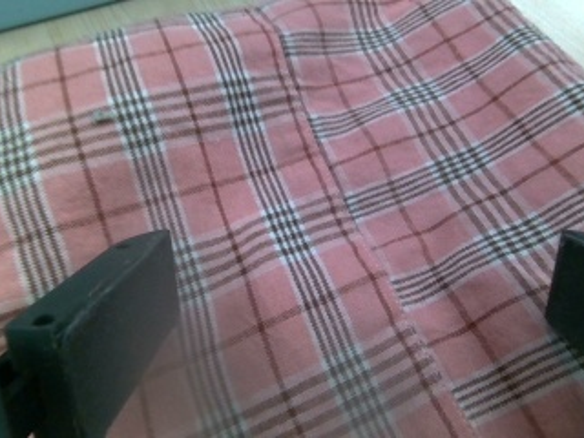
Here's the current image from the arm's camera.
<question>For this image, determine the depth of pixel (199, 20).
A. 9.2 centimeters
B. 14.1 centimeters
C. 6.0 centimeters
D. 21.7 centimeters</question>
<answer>B. 14.1 centimeters</answer>
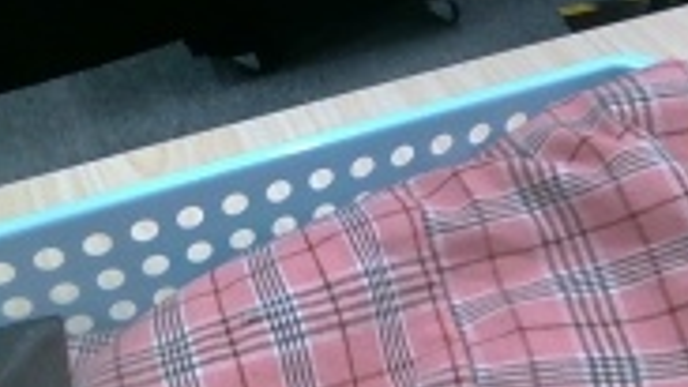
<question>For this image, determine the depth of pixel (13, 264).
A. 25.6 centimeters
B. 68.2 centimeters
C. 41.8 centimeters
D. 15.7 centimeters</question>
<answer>A. 25.6 centimeters</answer>
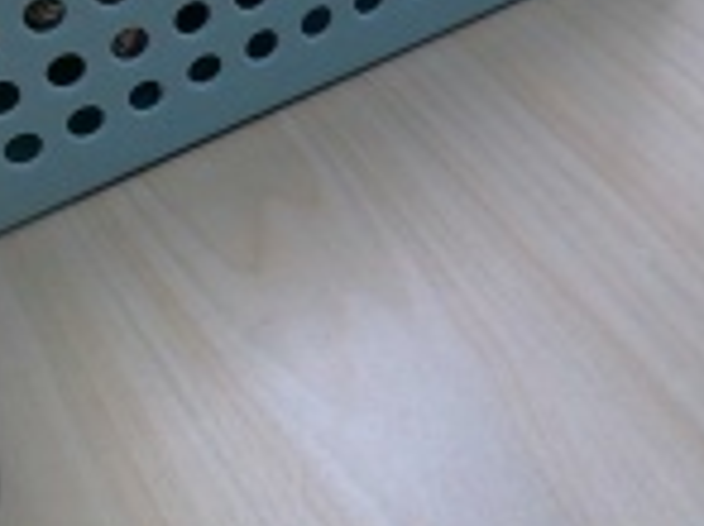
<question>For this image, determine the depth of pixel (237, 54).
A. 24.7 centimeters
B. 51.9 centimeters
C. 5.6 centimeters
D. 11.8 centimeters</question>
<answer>A. 24.7 centimeters</answer>
